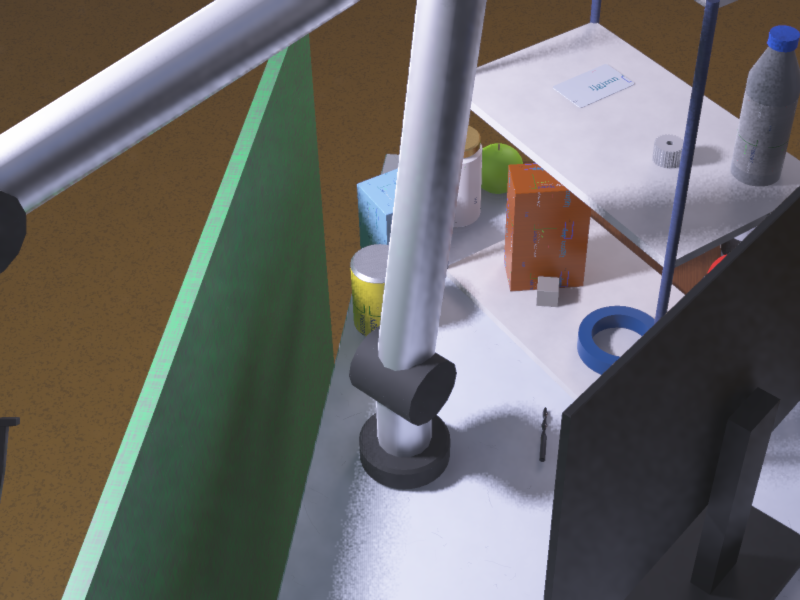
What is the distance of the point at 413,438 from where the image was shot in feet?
4.994

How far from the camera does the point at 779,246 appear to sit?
3.715ft

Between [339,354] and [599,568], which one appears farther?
[339,354]

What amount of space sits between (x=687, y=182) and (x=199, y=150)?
6.913 ft

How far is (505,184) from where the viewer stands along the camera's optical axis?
190.9 cm

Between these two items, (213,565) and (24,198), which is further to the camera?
(213,565)

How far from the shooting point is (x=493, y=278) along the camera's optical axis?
1.796m

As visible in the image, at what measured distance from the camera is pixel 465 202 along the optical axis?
6.096ft

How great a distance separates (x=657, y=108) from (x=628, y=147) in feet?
0.285

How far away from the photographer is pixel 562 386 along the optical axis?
1.659m

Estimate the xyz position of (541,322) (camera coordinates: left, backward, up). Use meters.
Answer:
(-0.187, -1.732, -0.030)

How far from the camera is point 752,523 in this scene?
149.5cm

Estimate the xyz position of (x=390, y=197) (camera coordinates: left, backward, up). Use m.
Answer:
(0.013, -1.742, 0.136)

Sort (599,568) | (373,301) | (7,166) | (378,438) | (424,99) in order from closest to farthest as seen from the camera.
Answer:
(7,166) → (599,568) → (424,99) → (378,438) → (373,301)

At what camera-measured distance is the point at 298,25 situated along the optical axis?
3.633 ft

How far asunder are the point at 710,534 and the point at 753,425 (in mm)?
175

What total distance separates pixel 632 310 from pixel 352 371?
0.429 metres

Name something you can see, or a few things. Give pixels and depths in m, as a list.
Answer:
- bottle (768,111): 1.374 m
- block (547,291): 1.735 m
